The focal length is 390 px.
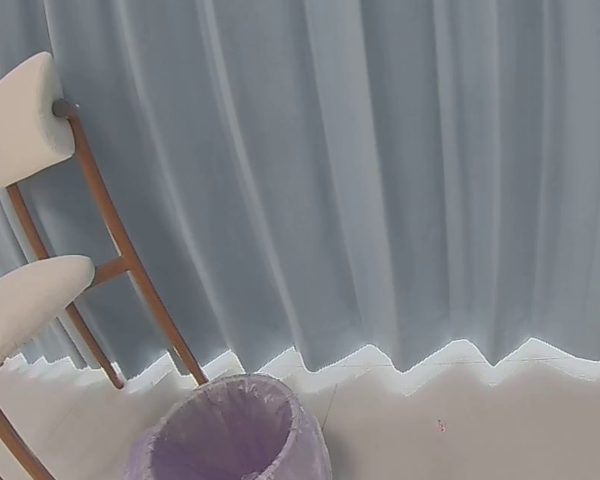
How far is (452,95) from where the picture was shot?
603mm

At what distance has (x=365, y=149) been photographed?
610 millimetres

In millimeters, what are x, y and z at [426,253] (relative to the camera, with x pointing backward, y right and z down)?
(-727, 240, 22)

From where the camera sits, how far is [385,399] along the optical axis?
2.580 feet

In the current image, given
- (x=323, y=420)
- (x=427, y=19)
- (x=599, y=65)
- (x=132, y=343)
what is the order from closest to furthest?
(x=599, y=65) < (x=427, y=19) < (x=323, y=420) < (x=132, y=343)

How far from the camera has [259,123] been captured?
2.236 feet

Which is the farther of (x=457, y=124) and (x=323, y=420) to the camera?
(x=323, y=420)

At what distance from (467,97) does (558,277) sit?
0.395 metres

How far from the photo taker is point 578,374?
0.649 meters

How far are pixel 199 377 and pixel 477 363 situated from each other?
681mm

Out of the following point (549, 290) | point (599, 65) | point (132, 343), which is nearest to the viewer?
point (599, 65)

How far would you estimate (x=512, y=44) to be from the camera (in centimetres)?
48.4

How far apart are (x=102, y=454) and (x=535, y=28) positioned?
126.2 cm

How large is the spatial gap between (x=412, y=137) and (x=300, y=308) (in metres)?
0.411

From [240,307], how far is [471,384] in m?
0.549

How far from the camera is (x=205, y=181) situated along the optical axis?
31.93 inches

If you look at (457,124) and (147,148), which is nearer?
(457,124)

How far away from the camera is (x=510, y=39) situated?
0.480 m

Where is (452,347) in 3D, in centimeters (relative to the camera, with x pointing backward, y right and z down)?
(-84.1, 35.0, 24.9)

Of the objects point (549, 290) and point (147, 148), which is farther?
point (147, 148)

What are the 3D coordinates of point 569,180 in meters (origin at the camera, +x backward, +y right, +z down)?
(-0.561, 0.448, -0.119)

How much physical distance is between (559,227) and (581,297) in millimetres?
153

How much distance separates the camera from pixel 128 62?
0.721 metres
